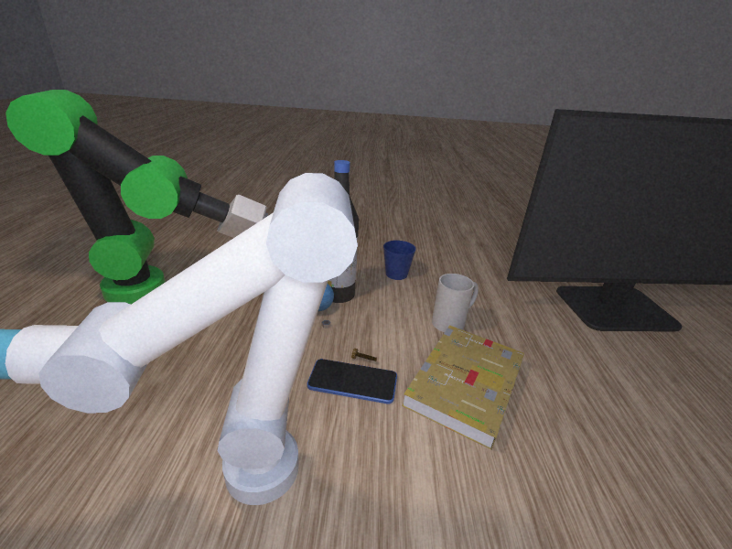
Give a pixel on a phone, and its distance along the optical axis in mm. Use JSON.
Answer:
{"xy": [353, 381], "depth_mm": 642}

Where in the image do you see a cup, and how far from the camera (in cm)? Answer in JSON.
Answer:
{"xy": [396, 261], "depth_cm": 91.7}

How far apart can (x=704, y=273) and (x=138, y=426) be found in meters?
1.149

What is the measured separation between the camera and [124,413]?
0.570 meters

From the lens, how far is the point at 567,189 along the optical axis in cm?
73.4

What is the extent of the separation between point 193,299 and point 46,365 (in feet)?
0.438

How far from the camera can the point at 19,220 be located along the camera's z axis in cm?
112.0

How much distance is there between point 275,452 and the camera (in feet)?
1.410

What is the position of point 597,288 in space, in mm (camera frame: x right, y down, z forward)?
(579, 35, 955)

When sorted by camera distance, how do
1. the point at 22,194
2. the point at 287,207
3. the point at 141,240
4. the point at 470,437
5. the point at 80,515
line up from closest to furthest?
the point at 287,207
the point at 80,515
the point at 470,437
the point at 141,240
the point at 22,194

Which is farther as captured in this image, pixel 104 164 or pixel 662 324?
pixel 662 324

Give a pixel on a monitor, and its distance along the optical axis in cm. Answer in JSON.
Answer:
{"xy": [629, 213], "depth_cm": 76.9}

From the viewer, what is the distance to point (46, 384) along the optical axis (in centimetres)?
33.1

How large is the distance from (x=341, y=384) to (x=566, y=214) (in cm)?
54.8

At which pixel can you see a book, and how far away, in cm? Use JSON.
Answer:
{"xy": [466, 385], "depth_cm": 62.2}

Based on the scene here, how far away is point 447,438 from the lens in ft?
1.855

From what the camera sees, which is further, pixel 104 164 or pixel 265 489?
pixel 104 164

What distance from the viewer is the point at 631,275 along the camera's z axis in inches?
33.35

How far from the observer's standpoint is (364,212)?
52.60 inches

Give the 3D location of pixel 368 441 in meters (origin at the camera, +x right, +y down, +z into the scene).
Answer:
(0.003, 0.242, 0.554)

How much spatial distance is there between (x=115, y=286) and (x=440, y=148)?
199.3 centimetres
